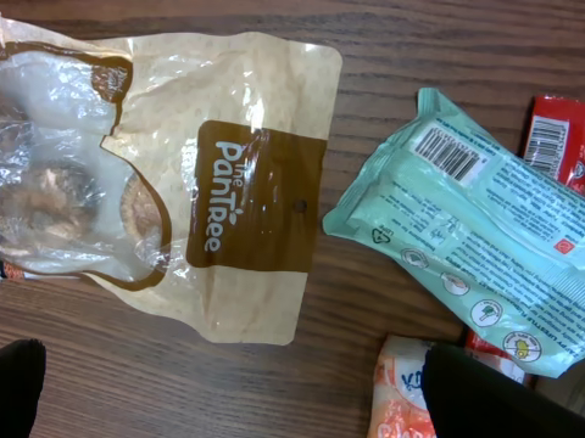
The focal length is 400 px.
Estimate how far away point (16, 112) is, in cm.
19.5
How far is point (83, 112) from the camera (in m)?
0.196
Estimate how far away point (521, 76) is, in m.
0.183
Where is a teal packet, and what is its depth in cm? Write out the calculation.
Pixel: (483, 231)
Opposite edges: (451, 310), (545, 175)
Apparent size = √((545 - 451)² + (310 - 175)²) = 165 px
True size ≈ 6.7 cm
Depth = focal length × true size / apparent size = 400 × 6.7 / 165 = 16.2 cm
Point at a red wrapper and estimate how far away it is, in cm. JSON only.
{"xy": [562, 135], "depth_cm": 17.8}
